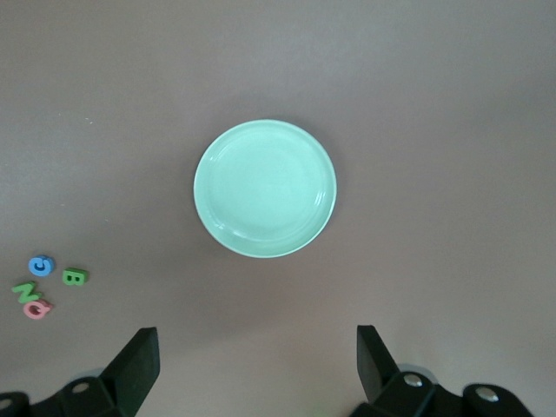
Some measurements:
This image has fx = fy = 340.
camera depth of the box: not in frame
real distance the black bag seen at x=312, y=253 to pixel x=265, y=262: can't see any black bag
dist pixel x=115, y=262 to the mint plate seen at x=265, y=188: 25.9 cm
